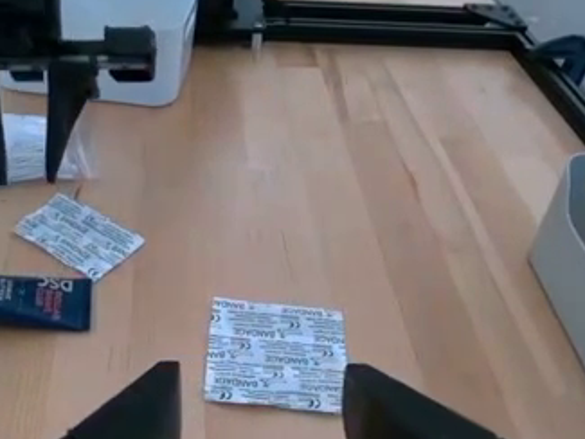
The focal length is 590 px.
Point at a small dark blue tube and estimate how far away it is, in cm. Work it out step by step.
Location: (42, 303)
Endpoints: (6, 324), (9, 278)
Size in the image = √((9 − 6)² + (324 − 278)²) = 46 px
True size ≈ 3.1 cm
Distance = focal length × true size ÷ size in the image = 590 × 3.1 ÷ 46 = 39.8 cm
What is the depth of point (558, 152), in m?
0.555
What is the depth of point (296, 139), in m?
0.546
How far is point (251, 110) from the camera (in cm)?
57.6
